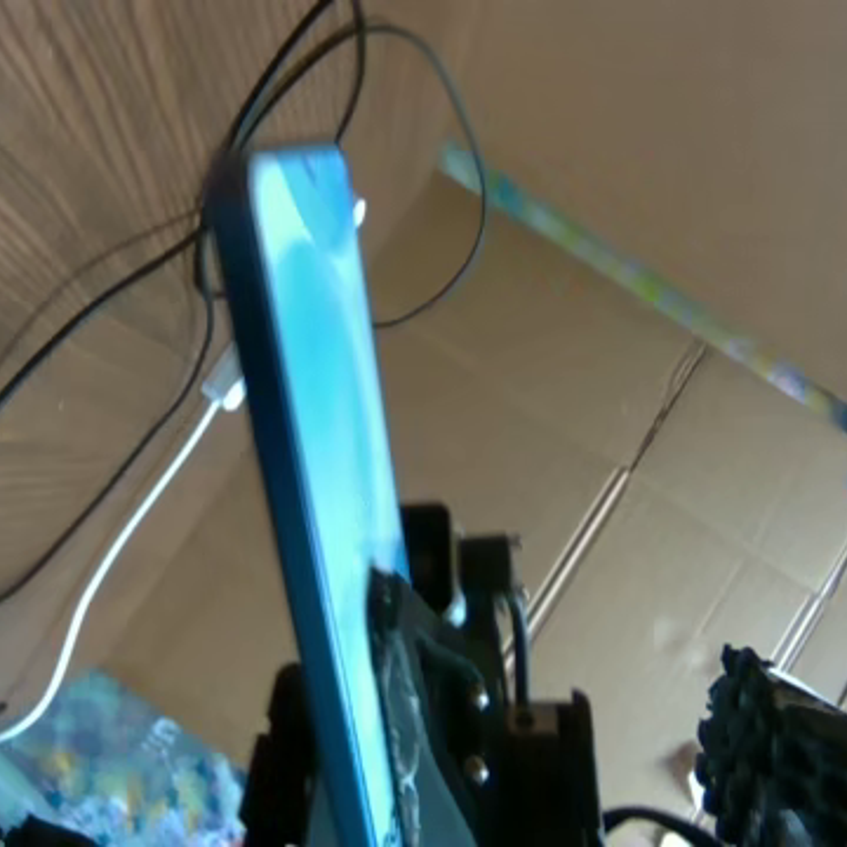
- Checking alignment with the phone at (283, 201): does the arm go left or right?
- Left.
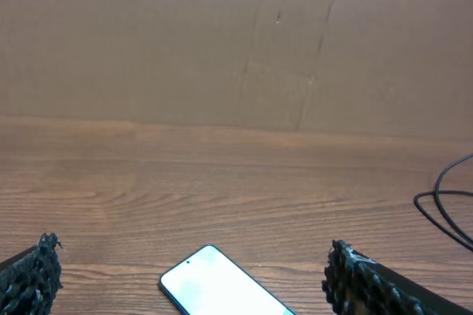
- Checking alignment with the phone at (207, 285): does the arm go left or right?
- Right.
